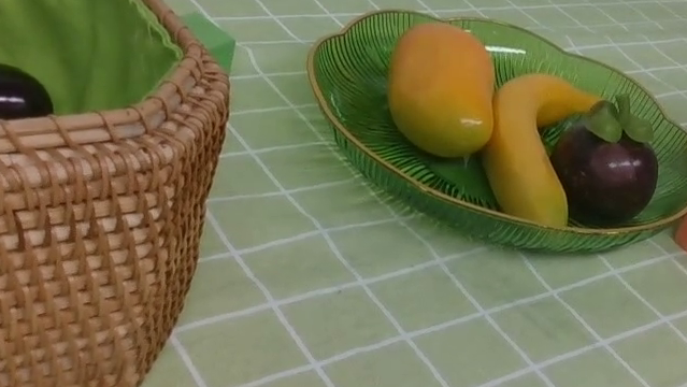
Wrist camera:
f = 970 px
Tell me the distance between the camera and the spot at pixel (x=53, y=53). Approximately 16.0 in
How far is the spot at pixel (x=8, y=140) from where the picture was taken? Approximately 11.5 in
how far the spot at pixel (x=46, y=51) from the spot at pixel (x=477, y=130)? Approximately 8.6 in
